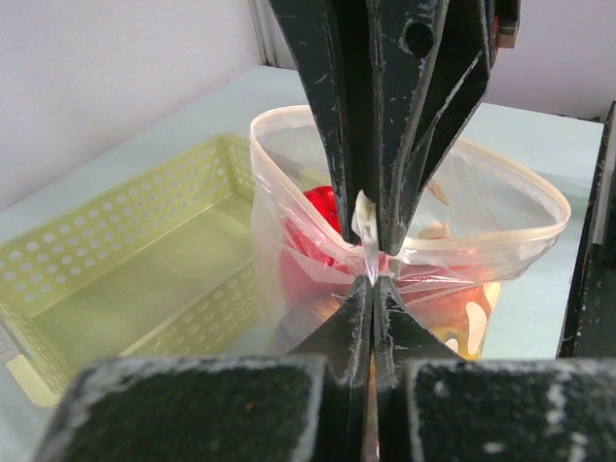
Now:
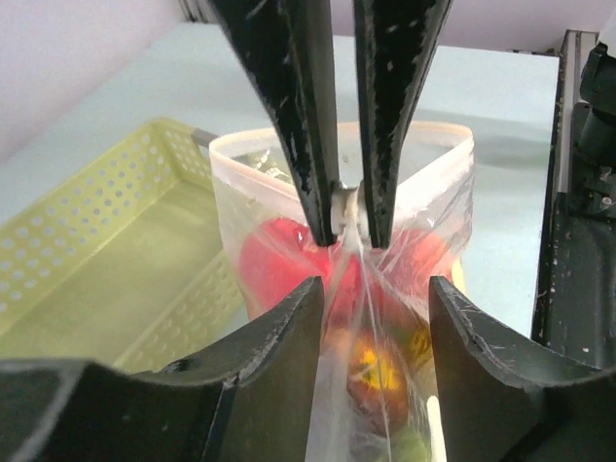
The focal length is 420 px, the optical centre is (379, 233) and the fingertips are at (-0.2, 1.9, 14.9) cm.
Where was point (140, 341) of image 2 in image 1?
[161, 328]
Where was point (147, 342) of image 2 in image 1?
[167, 330]
